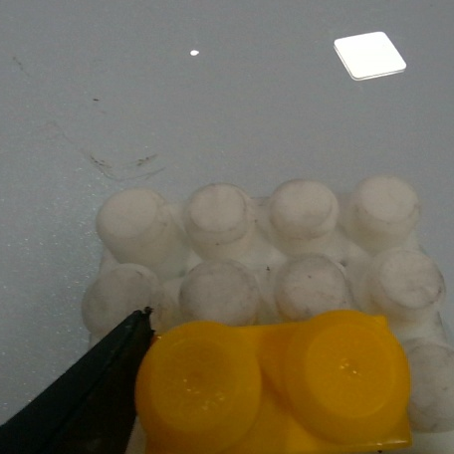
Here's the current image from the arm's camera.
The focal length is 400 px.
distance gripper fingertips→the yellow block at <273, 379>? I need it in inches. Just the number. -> 0.9
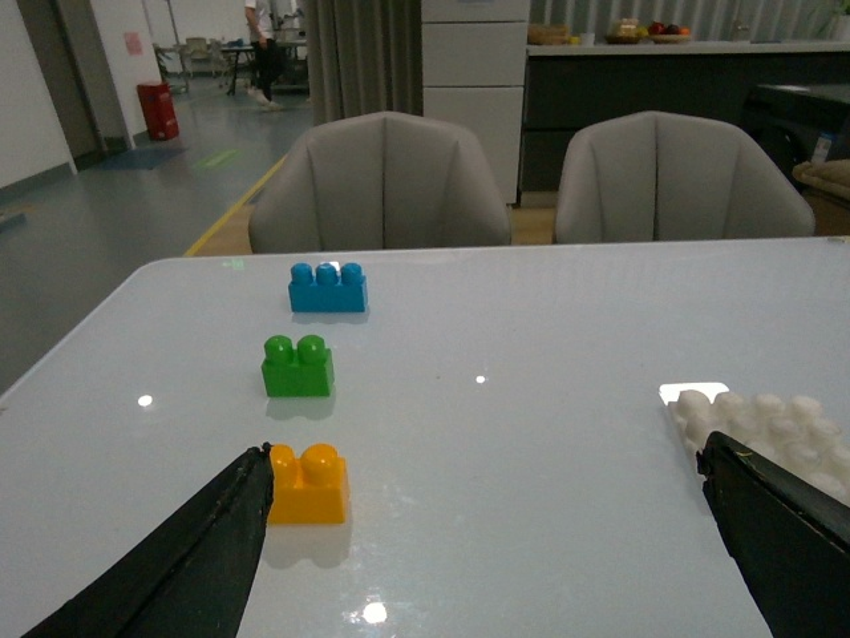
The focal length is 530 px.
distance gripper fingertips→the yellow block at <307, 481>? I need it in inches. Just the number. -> 12.0
